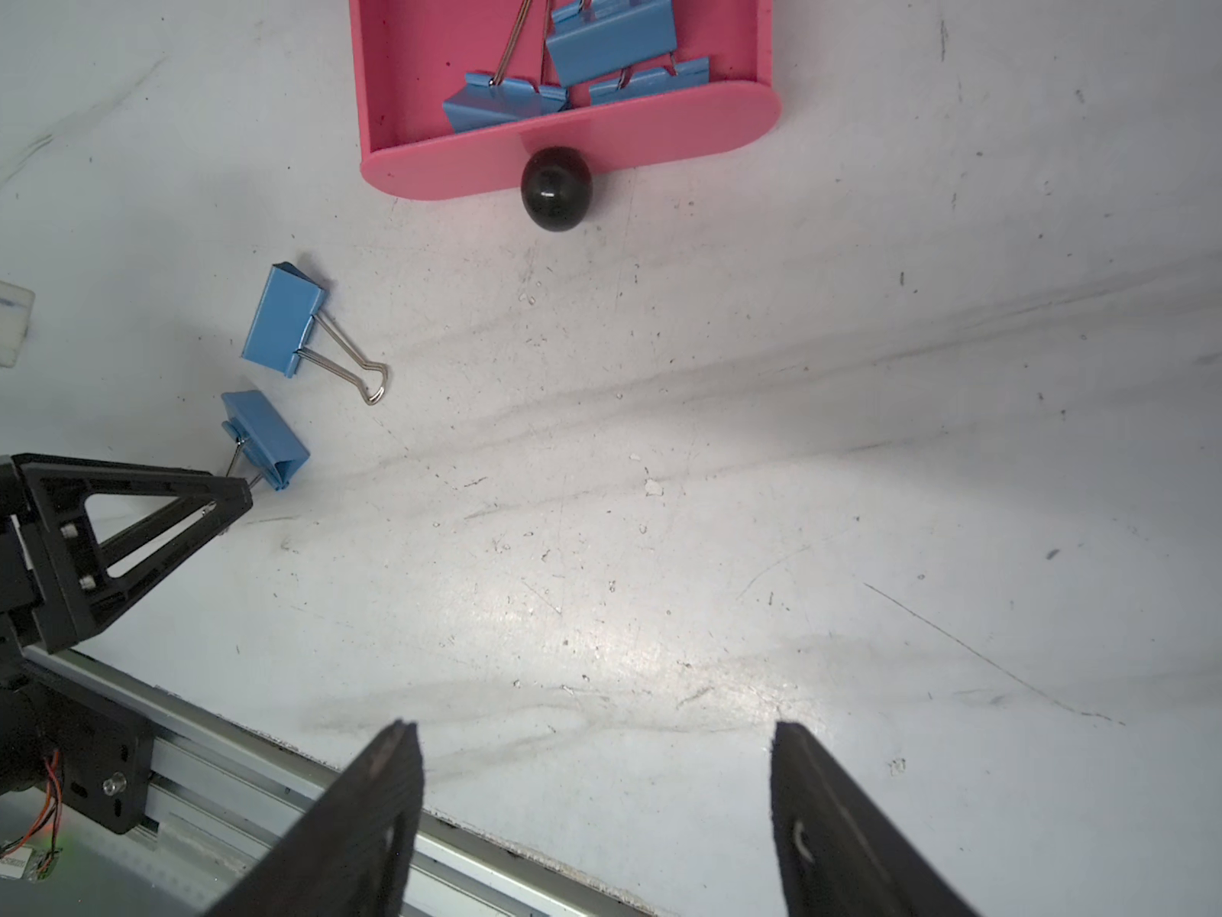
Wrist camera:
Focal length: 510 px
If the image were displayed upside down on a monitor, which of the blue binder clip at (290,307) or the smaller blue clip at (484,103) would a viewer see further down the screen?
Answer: The smaller blue clip.
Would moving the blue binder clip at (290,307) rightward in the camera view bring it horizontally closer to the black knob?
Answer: Yes.
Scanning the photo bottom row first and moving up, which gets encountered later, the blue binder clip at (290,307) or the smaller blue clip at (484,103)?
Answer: The smaller blue clip.
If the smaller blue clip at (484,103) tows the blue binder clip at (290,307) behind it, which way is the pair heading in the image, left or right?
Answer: Right.
